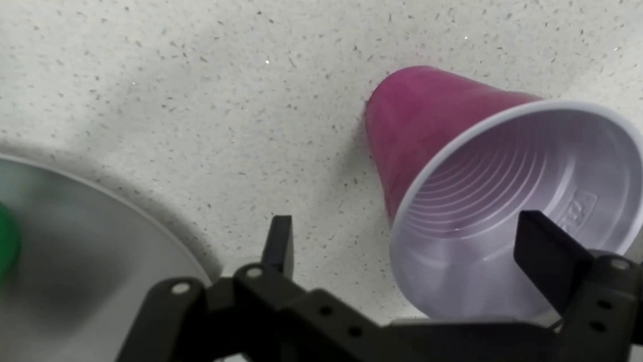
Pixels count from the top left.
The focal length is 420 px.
- distance from camera to the surface at column 600, row 260, in inches? Digits only.
= 4.5
- distance from camera to the surface at column 180, row 202, in inches? Digits only.
= 9.9
- distance from camera to the surface at column 23, row 1, in inches? Digits only.
= 7.6
- distance from camera to the surface at column 400, row 8, in inches? Digits only.
= 8.4
- distance from camera to the surface at column 274, row 15, in inches? Digits only.
= 8.2
